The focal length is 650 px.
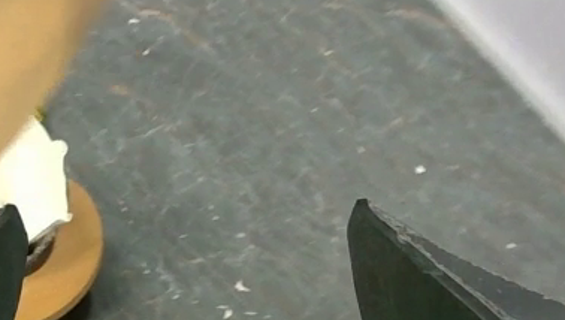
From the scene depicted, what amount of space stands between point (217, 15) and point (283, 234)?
0.267 meters

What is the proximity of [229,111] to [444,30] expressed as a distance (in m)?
0.264

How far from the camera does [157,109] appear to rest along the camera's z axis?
60.3 cm

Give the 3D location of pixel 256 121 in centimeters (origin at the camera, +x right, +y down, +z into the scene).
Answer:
(-2.6, -3.6, 61.2)

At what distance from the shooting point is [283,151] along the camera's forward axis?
0.597 metres

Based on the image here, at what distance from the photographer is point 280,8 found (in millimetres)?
706

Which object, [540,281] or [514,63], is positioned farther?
[514,63]

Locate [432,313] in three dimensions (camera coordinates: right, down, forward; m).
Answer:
(0.022, 0.023, 0.103)

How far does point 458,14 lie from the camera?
0.734 meters

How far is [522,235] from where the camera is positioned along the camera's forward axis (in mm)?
582

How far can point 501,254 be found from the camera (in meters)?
0.567

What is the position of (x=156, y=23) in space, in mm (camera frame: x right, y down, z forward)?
(-134, -145, 669)

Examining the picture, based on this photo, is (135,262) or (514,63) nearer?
(135,262)

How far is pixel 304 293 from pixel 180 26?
1.031ft

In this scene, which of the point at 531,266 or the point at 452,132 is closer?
the point at 531,266

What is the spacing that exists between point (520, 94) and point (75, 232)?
469 millimetres

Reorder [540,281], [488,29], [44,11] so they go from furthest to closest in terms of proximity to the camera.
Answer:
[488,29] → [540,281] → [44,11]

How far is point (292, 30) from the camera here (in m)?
0.688

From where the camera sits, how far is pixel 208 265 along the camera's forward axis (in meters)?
0.520

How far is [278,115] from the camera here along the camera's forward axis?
61.9 centimetres

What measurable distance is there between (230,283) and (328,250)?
86 mm

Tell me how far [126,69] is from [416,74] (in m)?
0.292

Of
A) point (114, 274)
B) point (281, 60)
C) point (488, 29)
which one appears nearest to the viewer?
point (114, 274)
